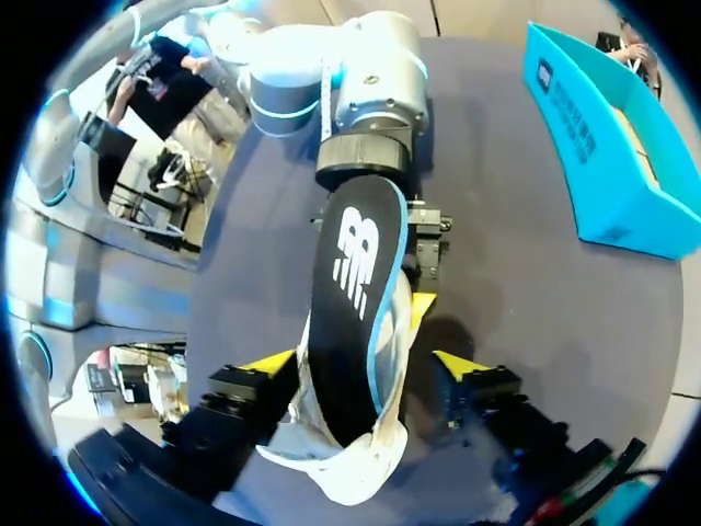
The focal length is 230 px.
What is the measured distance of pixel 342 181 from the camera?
0.489 ft

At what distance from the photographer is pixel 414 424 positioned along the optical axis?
0.695 ft

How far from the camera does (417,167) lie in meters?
0.279

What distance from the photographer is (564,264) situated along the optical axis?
0.641 feet

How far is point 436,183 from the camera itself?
0.873 ft

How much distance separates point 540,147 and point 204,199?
2.450 m

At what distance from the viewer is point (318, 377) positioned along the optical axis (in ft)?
0.492

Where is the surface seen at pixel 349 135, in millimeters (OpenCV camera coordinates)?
(-10, -87, 132)

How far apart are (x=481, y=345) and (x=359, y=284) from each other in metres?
0.168

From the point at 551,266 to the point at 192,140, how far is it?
5.187 ft

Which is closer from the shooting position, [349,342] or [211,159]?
[349,342]

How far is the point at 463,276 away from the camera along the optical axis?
0.234 meters

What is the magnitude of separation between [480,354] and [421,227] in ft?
0.481

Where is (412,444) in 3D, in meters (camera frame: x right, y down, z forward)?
(0.053, 0.201, 0.205)

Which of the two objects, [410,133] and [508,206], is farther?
[508,206]

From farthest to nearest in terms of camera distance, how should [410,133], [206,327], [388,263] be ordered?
1. [206,327]
2. [410,133]
3. [388,263]

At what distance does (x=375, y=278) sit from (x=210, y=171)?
1521 mm

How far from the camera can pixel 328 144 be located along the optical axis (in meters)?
0.138

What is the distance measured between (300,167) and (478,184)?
272 mm

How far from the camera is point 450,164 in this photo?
0.870 ft

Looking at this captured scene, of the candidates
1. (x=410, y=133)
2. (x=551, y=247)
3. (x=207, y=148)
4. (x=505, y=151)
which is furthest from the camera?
(x=207, y=148)

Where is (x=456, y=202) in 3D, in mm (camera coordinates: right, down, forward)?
(108, -80, 253)

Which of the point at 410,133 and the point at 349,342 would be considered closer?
the point at 349,342
